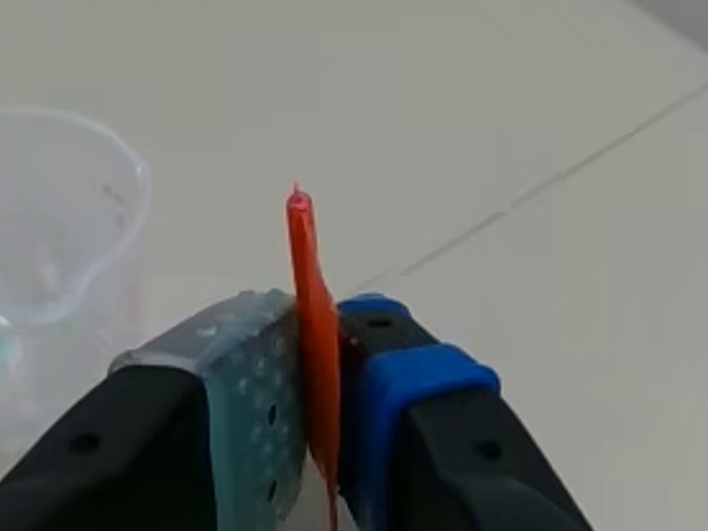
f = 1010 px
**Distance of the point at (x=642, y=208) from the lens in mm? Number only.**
459

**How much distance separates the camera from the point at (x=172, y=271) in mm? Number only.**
404

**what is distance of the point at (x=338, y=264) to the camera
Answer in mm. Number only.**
416

